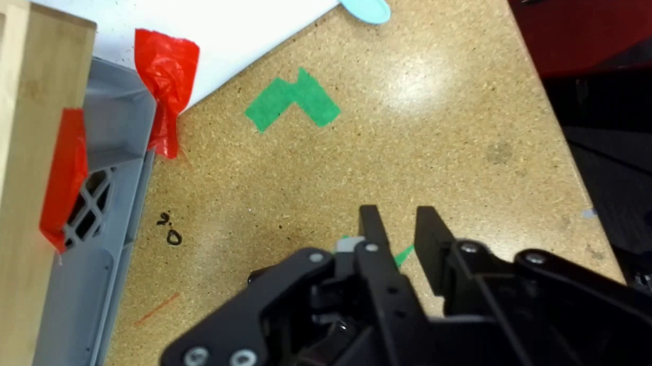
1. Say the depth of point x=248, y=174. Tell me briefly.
Close to 12.4 in.
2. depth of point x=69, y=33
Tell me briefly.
I'd say 6.6 in.
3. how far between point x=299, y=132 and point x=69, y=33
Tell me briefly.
Best guess: 6.6 in.
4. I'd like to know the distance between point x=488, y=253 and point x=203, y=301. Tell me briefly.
I'd say 11.1 in.
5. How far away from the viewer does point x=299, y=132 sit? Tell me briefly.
I'd estimate 12.1 in.
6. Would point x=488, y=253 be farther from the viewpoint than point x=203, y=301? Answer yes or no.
no
